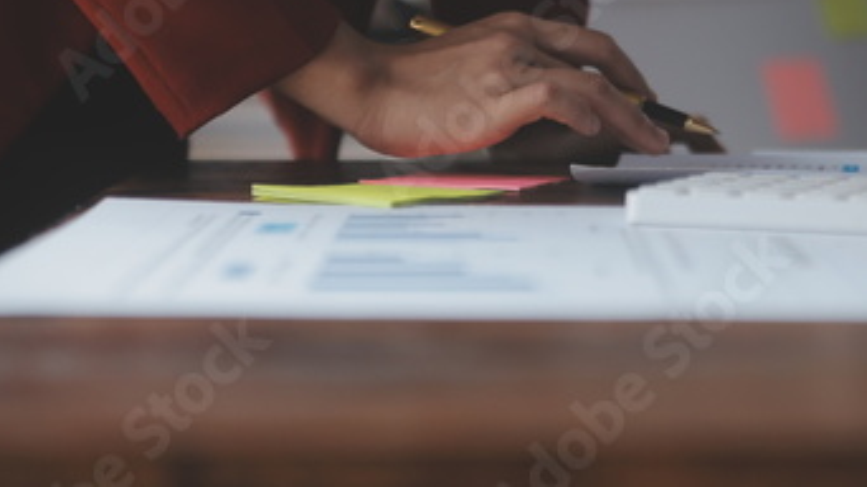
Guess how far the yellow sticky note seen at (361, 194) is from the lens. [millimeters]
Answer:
720 millimetres
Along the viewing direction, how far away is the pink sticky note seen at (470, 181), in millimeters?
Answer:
799 millimetres
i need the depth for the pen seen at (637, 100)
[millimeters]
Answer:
890 millimetres
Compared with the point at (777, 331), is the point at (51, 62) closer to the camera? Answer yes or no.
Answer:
no
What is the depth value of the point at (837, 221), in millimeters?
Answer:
652 millimetres
